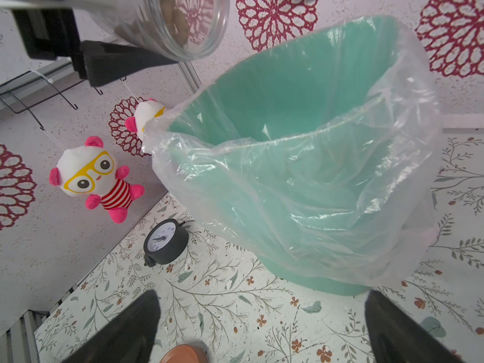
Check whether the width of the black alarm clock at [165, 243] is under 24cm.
yes
